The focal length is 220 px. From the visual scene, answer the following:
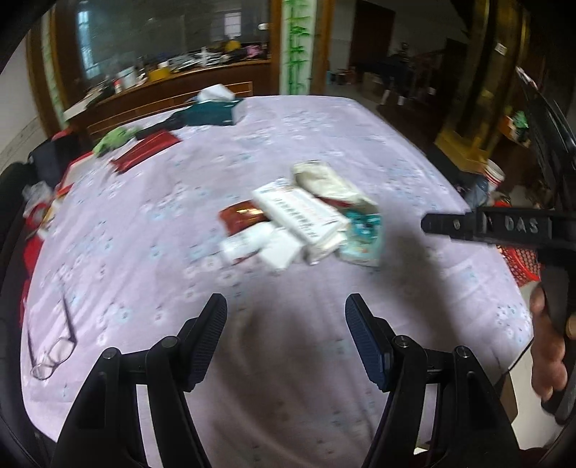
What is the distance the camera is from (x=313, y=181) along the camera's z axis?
25.5 cm

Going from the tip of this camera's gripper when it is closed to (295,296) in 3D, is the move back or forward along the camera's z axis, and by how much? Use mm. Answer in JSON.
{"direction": "forward", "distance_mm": 104}

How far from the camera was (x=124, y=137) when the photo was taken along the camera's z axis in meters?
0.45

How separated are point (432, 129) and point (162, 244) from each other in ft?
9.58

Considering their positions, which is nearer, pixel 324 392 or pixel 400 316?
pixel 324 392

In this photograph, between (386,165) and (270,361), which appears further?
(386,165)

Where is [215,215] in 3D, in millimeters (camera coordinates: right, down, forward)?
(-101, -34, 303)

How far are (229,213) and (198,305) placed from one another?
12.1cm

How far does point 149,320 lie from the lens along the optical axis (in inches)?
8.13

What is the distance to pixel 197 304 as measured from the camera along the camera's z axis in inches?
8.81

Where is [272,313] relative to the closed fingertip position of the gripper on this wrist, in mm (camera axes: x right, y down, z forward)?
(-14, 42, 92)

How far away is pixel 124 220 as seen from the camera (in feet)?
0.96

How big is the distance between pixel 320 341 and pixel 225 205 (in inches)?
8.91

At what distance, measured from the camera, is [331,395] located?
6.63 inches

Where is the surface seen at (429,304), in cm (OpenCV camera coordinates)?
(17.7, 8.0, 22.6)

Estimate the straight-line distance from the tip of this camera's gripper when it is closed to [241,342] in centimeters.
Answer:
10.8

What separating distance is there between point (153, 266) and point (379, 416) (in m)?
0.31

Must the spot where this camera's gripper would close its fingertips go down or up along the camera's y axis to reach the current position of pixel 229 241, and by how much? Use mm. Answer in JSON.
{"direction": "up", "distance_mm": 33}

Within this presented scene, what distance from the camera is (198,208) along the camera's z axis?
1.020 feet

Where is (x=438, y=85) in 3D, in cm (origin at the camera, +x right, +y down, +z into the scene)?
(216.4, -220.9, 201.3)

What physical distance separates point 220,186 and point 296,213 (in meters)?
0.17

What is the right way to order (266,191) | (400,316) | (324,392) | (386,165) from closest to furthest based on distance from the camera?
(324,392), (400,316), (266,191), (386,165)

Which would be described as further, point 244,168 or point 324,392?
point 244,168

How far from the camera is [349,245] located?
25.3cm

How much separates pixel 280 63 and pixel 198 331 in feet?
3.94

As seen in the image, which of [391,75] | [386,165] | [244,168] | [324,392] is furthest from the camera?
[391,75]

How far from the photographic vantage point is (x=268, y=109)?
1.832 ft
